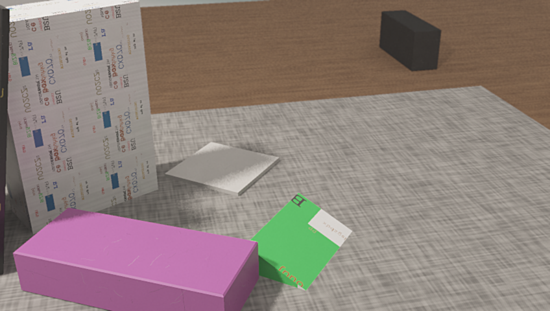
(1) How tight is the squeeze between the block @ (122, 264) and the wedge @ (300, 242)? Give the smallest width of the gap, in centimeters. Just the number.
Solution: 0.4
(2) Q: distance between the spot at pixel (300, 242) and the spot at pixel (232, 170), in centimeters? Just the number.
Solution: 13.8
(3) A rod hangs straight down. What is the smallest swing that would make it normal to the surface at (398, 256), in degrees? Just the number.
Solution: 0
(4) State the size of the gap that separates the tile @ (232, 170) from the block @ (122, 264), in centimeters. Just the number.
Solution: 10.2
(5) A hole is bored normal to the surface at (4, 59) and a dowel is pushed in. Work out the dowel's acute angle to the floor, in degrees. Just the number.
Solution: 0
